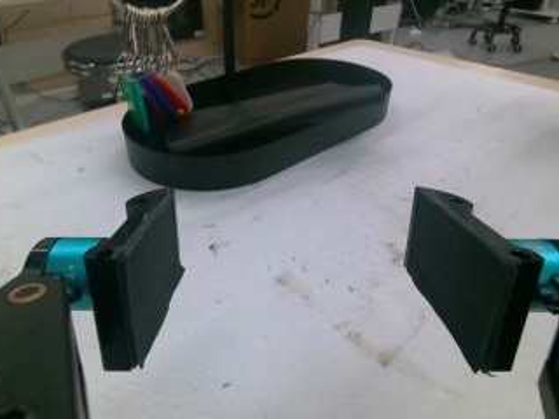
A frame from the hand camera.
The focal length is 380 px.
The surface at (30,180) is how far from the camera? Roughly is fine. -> It's roughly 30 centimetres from the lens.
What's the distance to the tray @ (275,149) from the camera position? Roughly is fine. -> Looks like 30 centimetres.
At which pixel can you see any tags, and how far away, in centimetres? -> (156,95), 32 centimetres
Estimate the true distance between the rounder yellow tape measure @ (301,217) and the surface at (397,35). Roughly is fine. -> The camera can't see the rounder yellow tape measure from here.
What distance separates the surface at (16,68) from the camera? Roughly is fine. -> The depth is 147 centimetres.
